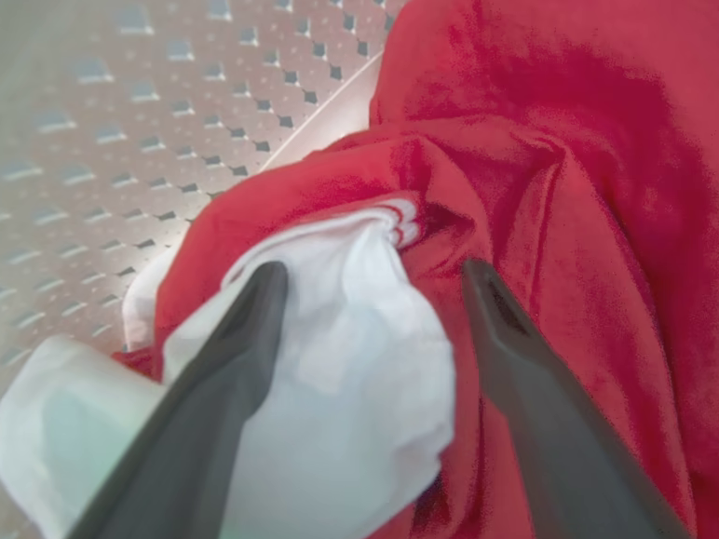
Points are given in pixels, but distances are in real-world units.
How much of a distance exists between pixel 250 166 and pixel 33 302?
0.077 metres

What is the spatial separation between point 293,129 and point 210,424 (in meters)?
0.122

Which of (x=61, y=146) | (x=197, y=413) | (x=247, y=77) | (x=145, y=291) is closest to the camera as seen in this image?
(x=197, y=413)

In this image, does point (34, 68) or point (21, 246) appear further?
point (21, 246)

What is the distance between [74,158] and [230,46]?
0.046m

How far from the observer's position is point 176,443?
0.067 m

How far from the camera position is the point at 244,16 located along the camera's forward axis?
0.357ft

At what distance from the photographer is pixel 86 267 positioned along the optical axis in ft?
0.449

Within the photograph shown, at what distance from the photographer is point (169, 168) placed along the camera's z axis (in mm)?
134

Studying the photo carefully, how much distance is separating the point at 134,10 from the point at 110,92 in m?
0.019

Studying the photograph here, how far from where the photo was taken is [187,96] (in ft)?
0.384

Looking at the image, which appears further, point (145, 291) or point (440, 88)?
point (145, 291)

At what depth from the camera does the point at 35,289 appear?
0.126 metres

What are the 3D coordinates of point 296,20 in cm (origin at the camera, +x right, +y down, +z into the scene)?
(-1.7, -6.9, 12.3)

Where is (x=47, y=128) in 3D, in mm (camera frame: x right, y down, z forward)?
(-64, -29, 95)

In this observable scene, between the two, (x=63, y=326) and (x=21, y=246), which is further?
(x=63, y=326)

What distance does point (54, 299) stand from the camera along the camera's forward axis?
0.443ft

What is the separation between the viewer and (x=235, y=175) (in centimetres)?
16.2

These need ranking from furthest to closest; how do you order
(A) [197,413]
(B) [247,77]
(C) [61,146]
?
(B) [247,77]
(C) [61,146]
(A) [197,413]

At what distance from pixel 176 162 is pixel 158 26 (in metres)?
0.046

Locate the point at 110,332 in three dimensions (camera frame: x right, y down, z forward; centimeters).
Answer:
(-8.8, 2.2, 16.7)

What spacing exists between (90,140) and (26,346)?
70 mm

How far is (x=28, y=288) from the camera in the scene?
0.124 metres
